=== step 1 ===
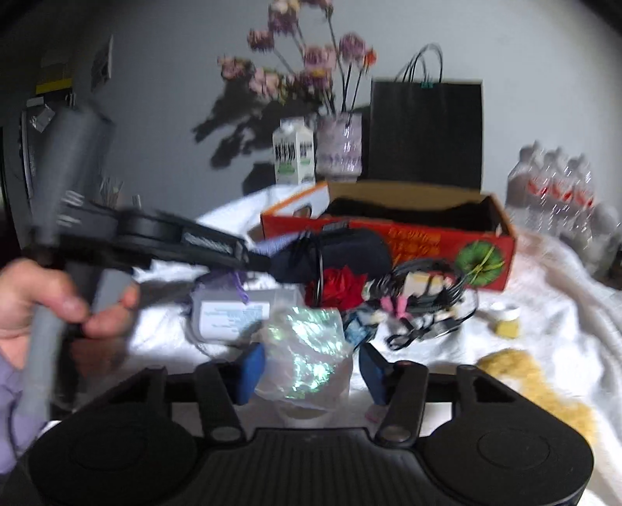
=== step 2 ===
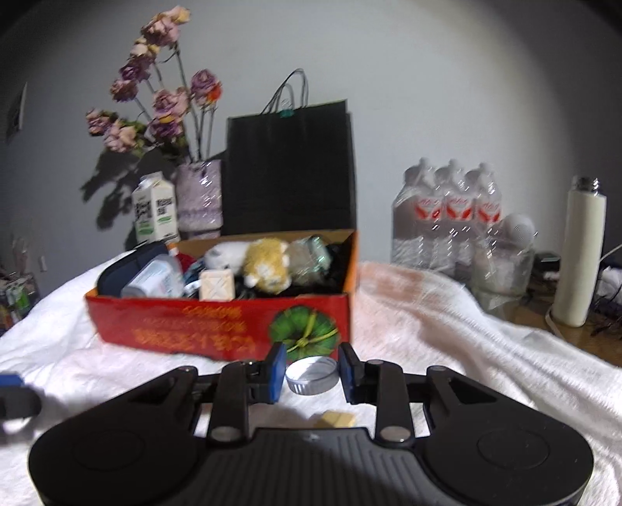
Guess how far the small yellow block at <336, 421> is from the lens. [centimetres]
17.0 cm

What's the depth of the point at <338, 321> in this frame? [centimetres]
22.0 cm

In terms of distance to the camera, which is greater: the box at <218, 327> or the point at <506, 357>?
the box at <218, 327>

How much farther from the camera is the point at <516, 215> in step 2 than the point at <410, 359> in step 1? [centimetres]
26.4 cm

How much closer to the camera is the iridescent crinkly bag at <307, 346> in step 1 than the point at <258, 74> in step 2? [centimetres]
38.7 cm

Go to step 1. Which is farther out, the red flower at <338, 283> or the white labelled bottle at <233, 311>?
the red flower

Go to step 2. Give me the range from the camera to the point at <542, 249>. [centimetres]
49.3 cm

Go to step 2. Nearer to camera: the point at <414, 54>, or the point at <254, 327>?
the point at <254, 327>

